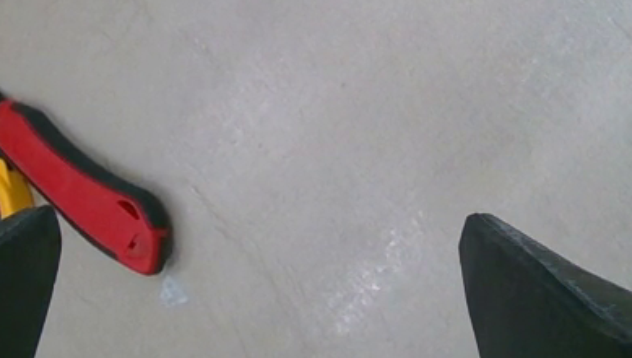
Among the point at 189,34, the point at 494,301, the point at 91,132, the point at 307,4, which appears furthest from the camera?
the point at 91,132

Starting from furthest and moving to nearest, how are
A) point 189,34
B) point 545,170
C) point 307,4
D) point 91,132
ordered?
point 91,132
point 189,34
point 307,4
point 545,170

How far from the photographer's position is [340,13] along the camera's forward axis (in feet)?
1.147

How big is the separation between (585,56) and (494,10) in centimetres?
4.5

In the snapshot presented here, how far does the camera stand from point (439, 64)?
33.6 cm

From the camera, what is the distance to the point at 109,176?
390 mm

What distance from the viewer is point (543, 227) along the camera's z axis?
1.074ft

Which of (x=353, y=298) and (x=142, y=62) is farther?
(x=142, y=62)

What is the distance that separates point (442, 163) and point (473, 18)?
7.0cm

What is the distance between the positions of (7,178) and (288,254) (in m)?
0.174

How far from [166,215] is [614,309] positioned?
319mm

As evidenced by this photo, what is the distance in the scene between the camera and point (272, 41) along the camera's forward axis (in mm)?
363

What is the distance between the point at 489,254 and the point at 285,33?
0.252 metres

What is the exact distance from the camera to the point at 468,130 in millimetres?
334

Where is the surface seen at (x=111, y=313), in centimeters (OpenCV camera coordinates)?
(-11.8, 7.6, 40.8)

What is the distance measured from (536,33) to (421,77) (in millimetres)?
57

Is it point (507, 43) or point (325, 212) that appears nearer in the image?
point (507, 43)

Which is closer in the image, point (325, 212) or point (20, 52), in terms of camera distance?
point (325, 212)

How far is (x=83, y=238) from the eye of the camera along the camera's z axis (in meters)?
0.411

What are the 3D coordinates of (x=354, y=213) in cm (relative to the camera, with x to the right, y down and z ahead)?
(1.9, 1.7, 35.6)

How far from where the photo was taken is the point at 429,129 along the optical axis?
1.115 ft

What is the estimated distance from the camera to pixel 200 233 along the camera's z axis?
38.5cm

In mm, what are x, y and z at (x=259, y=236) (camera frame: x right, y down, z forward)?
(-30, 30, 374)
